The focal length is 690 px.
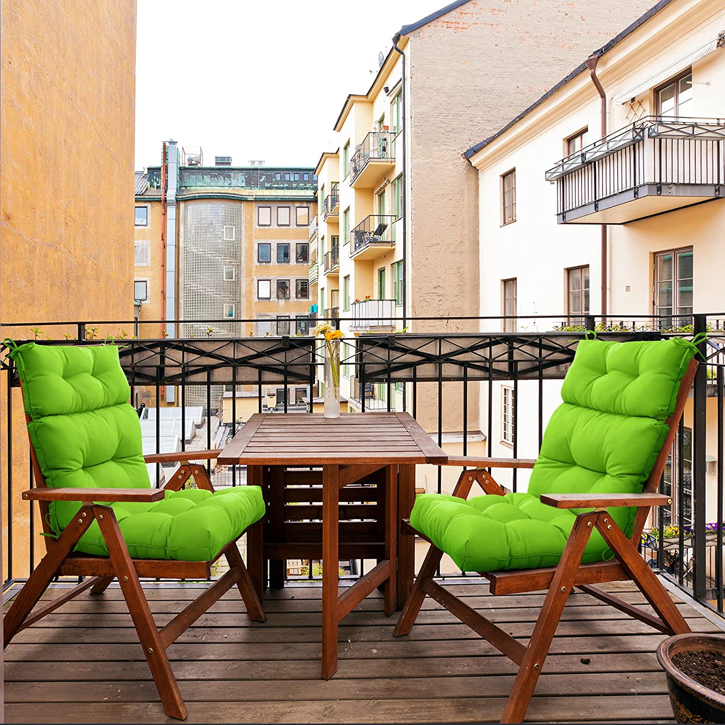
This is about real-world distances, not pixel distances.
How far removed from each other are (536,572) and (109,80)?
9410mm

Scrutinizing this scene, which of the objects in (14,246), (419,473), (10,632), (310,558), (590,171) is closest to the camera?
(10,632)

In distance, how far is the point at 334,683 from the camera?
2.23 metres

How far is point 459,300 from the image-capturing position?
1498 cm

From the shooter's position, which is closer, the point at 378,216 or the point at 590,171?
the point at 590,171

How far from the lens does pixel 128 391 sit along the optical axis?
294cm

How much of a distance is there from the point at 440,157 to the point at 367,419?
12.5 m

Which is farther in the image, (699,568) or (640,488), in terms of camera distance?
(699,568)

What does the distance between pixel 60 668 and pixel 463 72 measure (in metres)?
14.6

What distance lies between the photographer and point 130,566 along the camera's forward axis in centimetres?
215

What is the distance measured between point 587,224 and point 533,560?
883cm

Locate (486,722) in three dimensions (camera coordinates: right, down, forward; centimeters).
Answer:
(37, 108, 207)

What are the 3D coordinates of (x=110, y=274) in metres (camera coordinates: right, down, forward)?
(-3.46, -1.20, 9.45)

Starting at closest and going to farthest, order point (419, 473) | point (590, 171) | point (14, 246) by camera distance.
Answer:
point (14, 246) < point (590, 171) < point (419, 473)

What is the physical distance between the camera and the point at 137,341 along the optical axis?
11.1 ft

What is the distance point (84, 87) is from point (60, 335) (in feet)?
10.1

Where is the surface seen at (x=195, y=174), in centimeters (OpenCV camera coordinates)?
(-749, -847, 3098)

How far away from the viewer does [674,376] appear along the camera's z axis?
7.96ft

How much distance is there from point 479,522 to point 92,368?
1650mm

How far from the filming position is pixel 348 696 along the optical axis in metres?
2.15

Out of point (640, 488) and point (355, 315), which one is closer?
point (640, 488)

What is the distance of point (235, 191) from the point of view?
30.9m

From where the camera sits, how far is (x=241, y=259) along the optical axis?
1199 inches
